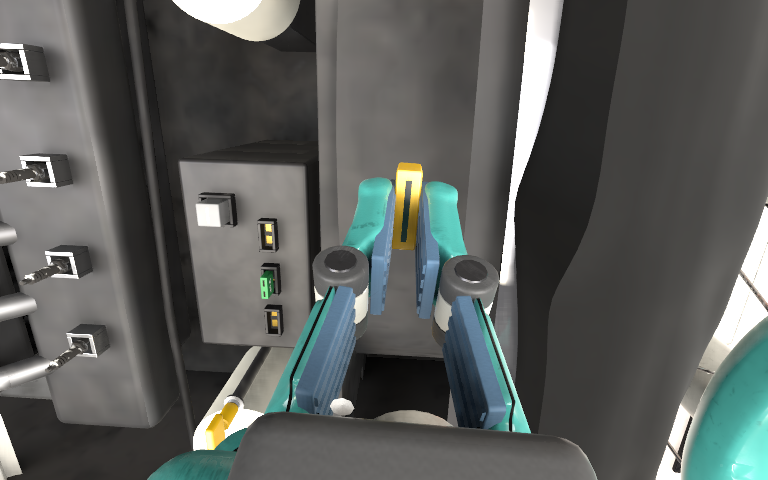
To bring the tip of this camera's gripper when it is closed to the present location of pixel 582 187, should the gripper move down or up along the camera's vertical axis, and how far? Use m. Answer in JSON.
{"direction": "up", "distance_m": 0.019}

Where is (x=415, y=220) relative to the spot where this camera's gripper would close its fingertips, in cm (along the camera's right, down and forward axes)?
(0.4, -0.4, 0.1)

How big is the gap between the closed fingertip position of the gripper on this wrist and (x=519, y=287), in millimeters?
94

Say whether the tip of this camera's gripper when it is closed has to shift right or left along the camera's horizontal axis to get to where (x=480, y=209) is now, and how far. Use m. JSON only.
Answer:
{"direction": "right", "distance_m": 0.044}

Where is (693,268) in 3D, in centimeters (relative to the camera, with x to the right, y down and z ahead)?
(18.3, 1.7, 23.0)

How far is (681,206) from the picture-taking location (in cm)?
20.3

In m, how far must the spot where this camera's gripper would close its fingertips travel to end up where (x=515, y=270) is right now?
0.090

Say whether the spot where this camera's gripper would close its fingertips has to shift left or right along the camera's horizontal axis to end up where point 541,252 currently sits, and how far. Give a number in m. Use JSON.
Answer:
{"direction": "right", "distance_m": 0.066}

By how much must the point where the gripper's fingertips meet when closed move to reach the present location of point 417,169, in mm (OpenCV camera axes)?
(4, -21, 0)

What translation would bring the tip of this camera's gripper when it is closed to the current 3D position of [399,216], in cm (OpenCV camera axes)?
(-0.2, -0.5, 0.1)

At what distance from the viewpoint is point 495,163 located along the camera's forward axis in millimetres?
200

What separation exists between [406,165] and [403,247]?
0.031 metres

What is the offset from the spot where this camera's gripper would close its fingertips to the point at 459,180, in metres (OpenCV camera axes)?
(0.053, -0.045, 0.177)

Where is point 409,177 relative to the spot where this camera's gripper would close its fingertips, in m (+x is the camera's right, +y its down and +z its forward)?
(0.001, -0.018, -0.003)

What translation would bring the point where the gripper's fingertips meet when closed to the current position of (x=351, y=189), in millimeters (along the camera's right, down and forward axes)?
(-34, -38, 185)

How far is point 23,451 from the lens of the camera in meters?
0.724

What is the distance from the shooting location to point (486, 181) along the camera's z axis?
202mm

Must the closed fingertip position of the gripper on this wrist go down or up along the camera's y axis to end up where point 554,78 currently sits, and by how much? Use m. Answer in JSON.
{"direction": "up", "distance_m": 0.070}
